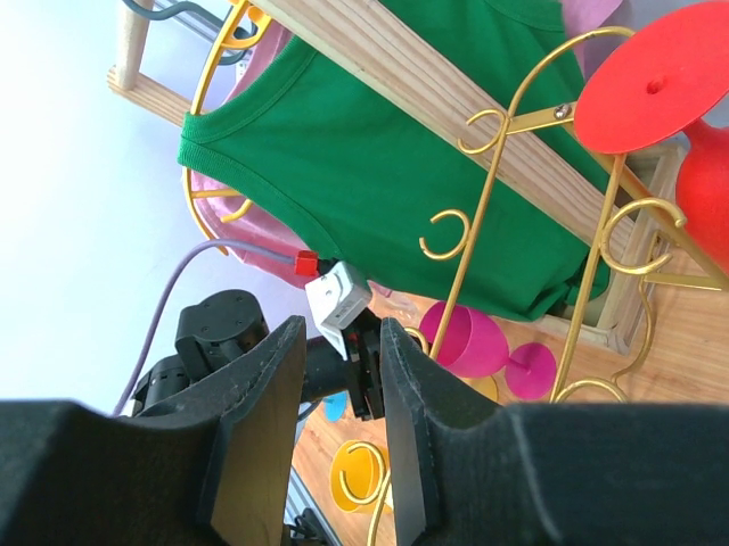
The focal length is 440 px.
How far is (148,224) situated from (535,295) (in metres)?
0.68

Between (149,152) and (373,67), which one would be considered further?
(149,152)

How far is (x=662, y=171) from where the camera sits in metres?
0.48

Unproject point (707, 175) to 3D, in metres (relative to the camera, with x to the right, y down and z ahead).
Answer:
(0.183, -0.050, 0.231)

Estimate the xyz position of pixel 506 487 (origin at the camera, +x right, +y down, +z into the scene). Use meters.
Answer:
(0.012, 0.018, 0.037)

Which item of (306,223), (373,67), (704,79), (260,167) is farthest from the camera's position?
(306,223)

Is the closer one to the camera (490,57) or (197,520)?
(197,520)

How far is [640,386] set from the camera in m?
0.47

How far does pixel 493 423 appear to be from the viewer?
0.128ft

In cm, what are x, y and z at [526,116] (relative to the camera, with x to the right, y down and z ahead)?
(9.9, -9.2, 26.3)

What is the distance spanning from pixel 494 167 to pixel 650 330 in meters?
0.33

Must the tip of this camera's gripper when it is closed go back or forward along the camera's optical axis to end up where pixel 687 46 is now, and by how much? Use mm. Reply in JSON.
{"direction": "forward", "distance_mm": 43}

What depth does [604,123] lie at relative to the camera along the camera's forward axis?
0.701 ft

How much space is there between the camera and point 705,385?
16.62 inches

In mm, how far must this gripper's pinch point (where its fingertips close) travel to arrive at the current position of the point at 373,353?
235

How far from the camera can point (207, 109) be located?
1.160ft

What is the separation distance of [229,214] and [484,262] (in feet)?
0.86

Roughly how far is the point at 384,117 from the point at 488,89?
95 mm

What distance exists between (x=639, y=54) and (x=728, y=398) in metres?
0.36

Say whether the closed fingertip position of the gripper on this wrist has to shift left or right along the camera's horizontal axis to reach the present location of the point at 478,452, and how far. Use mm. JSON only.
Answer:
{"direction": "right", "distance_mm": 18}

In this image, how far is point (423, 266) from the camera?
443 millimetres

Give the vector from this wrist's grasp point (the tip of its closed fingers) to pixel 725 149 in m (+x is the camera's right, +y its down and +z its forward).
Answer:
(0.188, -0.080, 0.070)

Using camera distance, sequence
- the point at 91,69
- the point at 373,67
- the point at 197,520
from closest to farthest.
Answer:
1. the point at 197,520
2. the point at 373,67
3. the point at 91,69

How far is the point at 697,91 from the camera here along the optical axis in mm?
181

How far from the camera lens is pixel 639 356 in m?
0.47

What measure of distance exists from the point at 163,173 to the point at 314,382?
593mm

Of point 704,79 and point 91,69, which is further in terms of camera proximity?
point 91,69
